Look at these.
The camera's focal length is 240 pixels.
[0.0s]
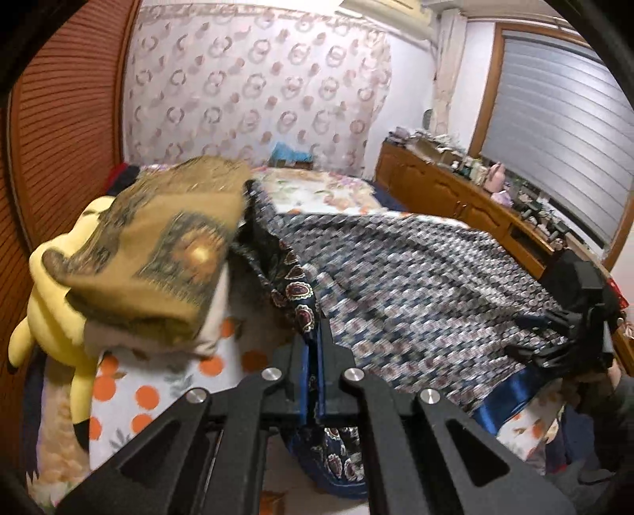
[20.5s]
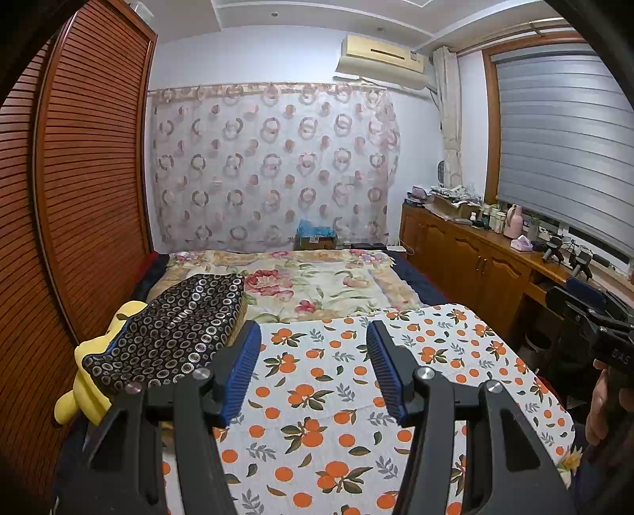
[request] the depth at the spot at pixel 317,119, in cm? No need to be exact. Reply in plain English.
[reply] The image puts the spot at pixel 317,119 at a depth of 186 centimetres.
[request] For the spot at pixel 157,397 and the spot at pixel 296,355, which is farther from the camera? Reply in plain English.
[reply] Of the spot at pixel 157,397 and the spot at pixel 296,355, the camera is farther from the spot at pixel 296,355.
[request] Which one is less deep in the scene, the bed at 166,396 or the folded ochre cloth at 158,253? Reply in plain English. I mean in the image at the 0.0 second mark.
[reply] Of the bed at 166,396 and the folded ochre cloth at 158,253, the one in front from the camera's view is the bed.
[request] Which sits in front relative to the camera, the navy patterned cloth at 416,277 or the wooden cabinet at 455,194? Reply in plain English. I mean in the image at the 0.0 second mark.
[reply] Depth-wise, of the navy patterned cloth at 416,277 and the wooden cabinet at 455,194, the nearer is the navy patterned cloth.
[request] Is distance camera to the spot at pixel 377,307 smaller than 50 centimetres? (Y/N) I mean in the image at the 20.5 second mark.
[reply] N
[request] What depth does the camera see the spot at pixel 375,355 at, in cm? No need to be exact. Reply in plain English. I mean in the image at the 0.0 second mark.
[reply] The camera is separated from the spot at pixel 375,355 by 20 centimetres.
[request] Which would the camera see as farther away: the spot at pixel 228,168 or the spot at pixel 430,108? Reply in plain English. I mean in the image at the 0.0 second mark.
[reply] Between the spot at pixel 228,168 and the spot at pixel 430,108, the greater distance from the camera belongs to the spot at pixel 430,108.
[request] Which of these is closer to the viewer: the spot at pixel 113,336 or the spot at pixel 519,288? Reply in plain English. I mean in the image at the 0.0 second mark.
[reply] Measured from the camera, the closer of the spot at pixel 113,336 and the spot at pixel 519,288 is the spot at pixel 113,336.
